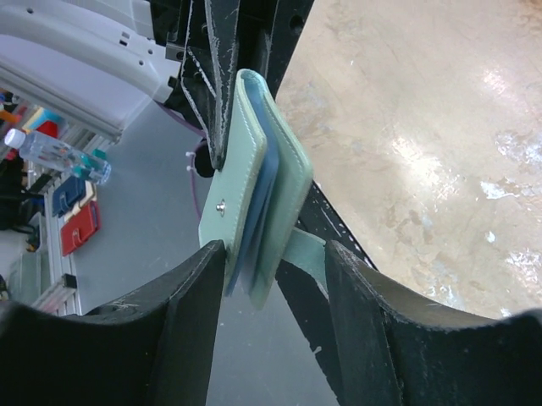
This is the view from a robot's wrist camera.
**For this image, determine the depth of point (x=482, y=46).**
About 375 mm

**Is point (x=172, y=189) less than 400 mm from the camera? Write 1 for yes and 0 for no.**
0

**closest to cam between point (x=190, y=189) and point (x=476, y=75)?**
Point (x=476, y=75)

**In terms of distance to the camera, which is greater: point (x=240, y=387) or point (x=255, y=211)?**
Point (x=240, y=387)

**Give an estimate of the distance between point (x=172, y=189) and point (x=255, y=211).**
About 489 mm

